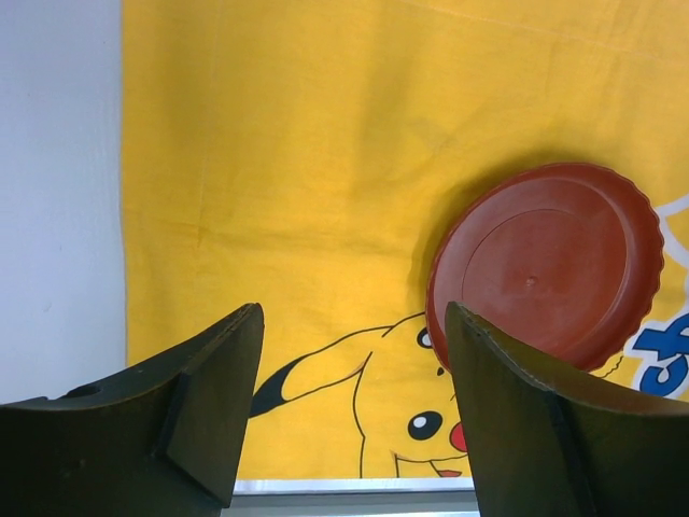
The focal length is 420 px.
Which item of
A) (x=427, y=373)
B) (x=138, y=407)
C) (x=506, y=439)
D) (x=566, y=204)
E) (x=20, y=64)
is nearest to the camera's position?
(x=138, y=407)

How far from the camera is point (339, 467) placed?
0.342m

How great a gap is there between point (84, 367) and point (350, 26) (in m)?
0.269

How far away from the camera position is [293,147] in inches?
9.56

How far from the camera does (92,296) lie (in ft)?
0.848

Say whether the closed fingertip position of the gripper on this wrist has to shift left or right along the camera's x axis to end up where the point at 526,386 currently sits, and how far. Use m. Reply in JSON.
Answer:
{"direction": "right", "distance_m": 0.032}

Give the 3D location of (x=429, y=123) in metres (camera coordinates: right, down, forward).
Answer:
(0.047, -0.081, 0.249)

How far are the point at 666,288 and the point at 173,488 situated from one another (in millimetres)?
373

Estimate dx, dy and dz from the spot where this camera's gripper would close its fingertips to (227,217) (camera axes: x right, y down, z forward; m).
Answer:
(-0.074, -0.044, 0.103)

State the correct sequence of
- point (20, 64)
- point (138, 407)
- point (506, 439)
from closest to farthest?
1. point (138, 407)
2. point (506, 439)
3. point (20, 64)

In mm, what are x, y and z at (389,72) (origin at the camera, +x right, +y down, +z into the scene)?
(22, -105, 235)

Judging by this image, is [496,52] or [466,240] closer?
[496,52]

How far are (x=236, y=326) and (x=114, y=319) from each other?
0.628ft

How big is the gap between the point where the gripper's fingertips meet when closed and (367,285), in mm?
134

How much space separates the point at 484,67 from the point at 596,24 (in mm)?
70

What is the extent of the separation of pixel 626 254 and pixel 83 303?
368mm

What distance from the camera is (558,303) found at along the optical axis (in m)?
0.310

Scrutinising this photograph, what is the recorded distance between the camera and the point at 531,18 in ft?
0.773

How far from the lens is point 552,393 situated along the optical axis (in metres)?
0.070

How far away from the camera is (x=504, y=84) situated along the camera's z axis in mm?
247

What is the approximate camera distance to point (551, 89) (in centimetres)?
25.2

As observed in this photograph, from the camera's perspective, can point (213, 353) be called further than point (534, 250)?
No

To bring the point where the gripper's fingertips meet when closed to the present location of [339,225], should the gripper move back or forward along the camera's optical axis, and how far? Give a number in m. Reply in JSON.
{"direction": "forward", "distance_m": 0.115}

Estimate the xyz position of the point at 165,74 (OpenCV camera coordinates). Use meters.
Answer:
(-0.097, -0.097, 0.219)

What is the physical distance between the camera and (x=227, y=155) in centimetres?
23.9

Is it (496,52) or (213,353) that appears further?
(496,52)

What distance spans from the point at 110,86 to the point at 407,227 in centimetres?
18.5
